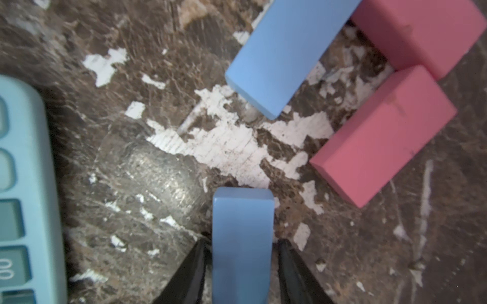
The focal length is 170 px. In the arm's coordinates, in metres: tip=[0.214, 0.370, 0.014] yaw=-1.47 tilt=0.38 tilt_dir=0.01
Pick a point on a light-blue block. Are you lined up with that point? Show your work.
Light-blue block: pixel (242, 215)
Spot straight below the gripper: (242, 249)
Error right in the picture ≈ -0.001 m
Error up in the picture ≈ 0.024 m
Picture right, in the arm's axes = (cos(yaw), sin(yaw)) = (cos(-1.47), sin(-1.47)) = (0.101, -0.995)
Picture up, in the arm's axes = (-sin(yaw), cos(yaw)) = (0.995, 0.101)
Move = error right · picture right + error up · picture up = -0.001 · (0.101, -0.995) + 0.024 · (0.995, 0.101) = (0.024, 0.003) m
New position = tip + move = (0.214, 0.370) + (0.024, 0.003) = (0.238, 0.373) m
Length of the move = √(0.024² + 0.003²) = 0.024 m
Lined up (within 0.02 m)? 0.024 ≥ 0.02, so no
